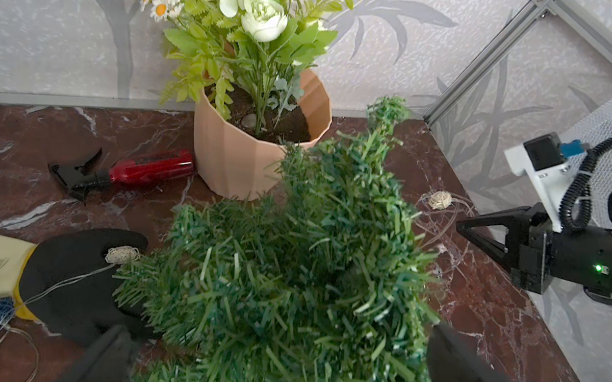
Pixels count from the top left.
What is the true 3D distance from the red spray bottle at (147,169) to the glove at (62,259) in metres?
0.150 metres
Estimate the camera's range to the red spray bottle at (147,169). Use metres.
0.472 metres
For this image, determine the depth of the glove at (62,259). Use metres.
0.387 metres
